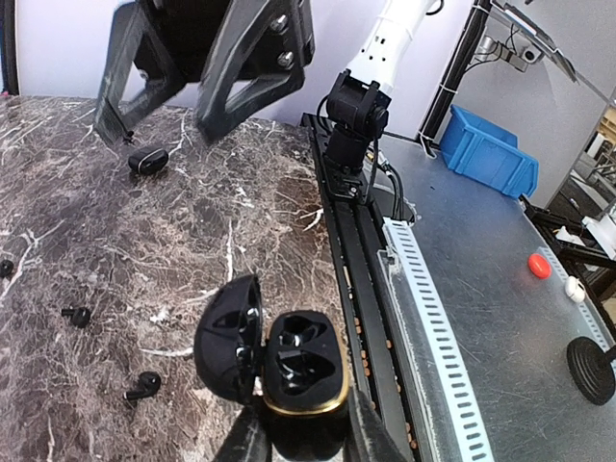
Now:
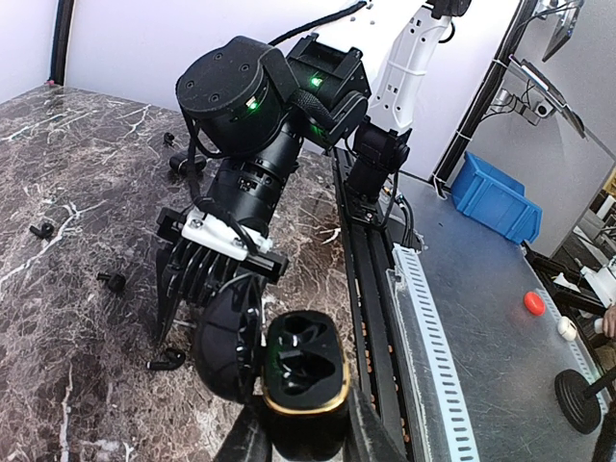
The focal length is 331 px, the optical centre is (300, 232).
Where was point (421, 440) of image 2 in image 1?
[428, 445]
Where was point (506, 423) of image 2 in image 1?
[519, 410]
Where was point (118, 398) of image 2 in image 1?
[101, 448]
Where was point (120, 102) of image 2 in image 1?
[76, 102]
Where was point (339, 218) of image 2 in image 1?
[320, 198]
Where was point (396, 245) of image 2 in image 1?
[386, 220]
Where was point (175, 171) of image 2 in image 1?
[136, 172]
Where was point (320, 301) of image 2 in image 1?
[306, 301]
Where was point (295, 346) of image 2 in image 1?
on the gripper
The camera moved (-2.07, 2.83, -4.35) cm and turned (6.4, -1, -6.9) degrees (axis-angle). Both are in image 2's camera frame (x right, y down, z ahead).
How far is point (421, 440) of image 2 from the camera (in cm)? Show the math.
Same point in image 1: (428, 445)
Lens distortion: too large to triangulate
Estimated depth ≈ 24.4 cm
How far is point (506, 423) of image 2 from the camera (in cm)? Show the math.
Same point in image 1: (519, 410)
Lens distortion: too large to triangulate
Estimated depth ≈ 27.5 cm
